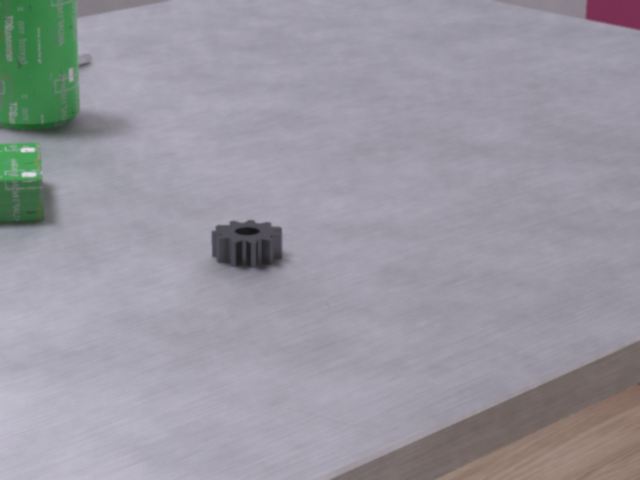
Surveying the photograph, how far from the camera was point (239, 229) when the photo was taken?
1.137m

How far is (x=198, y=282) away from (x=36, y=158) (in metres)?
0.198

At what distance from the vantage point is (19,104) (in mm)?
1386

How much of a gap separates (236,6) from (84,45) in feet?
0.710

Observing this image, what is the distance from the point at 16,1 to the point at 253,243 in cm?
35.9

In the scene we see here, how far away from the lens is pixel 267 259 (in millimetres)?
1120

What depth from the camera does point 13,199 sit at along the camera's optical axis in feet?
3.894

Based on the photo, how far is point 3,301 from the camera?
1.059m

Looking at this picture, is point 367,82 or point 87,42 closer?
point 367,82

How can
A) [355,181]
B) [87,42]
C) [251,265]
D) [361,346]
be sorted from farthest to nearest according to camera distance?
[87,42] > [355,181] > [251,265] > [361,346]

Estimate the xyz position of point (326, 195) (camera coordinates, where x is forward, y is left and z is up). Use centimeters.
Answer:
(125.2, -0.4, 3.1)

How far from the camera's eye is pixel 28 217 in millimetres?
1192

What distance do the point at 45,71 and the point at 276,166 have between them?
20.3 cm

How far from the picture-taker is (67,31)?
1.386 metres

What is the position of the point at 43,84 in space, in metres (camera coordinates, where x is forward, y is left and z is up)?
(1.384, 0.210, 0.118)

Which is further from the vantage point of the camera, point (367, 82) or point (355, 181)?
point (367, 82)

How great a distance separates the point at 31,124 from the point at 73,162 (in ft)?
0.297

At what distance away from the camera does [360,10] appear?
5.941 feet

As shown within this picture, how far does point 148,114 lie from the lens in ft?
4.731

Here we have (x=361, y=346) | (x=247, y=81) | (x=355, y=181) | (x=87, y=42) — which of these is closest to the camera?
(x=361, y=346)

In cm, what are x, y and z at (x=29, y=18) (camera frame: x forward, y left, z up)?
(136.4, 21.7, 16.6)

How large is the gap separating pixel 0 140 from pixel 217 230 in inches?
11.97

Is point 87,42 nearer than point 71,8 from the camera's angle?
No
